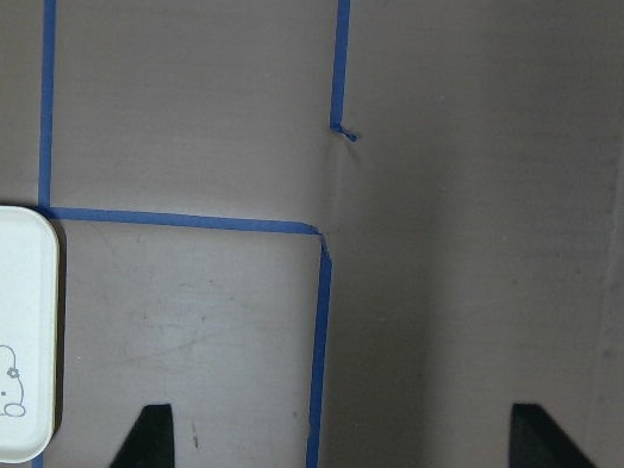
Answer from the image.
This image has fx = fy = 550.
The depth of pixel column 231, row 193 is 0.465 m.
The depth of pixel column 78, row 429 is 0.488 m.
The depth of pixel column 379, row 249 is 0.471 m.
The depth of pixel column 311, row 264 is 0.472 m.
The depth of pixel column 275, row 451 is 0.491 m.
